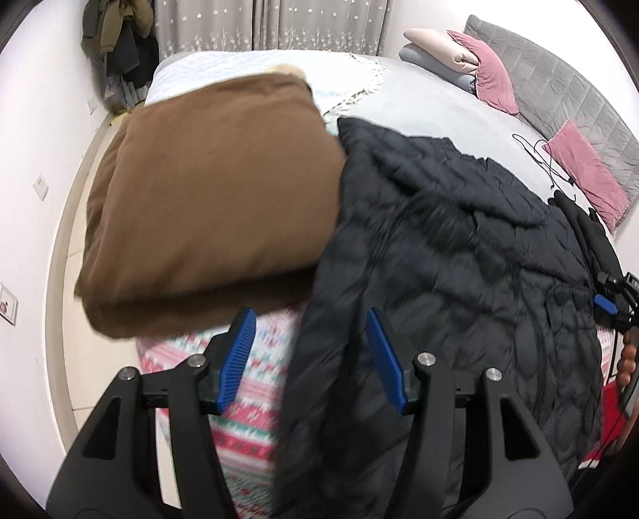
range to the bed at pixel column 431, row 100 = 0.681 m.
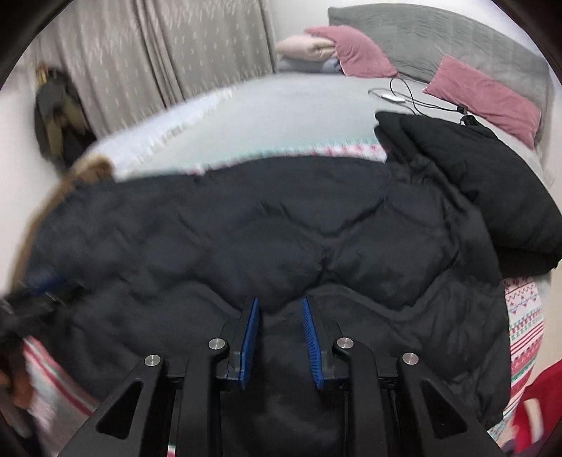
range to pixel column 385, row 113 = 0.329 m.
